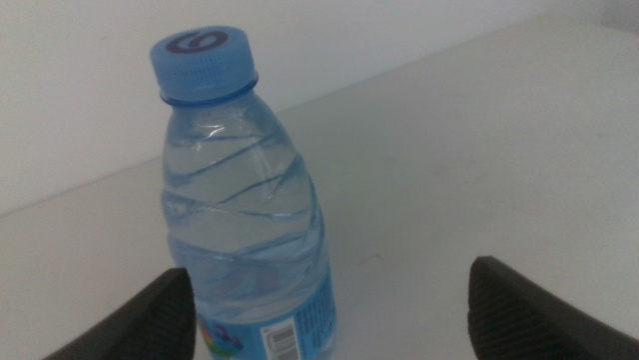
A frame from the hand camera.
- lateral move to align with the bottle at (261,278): left by 3 cm
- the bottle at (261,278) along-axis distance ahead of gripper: 6 cm
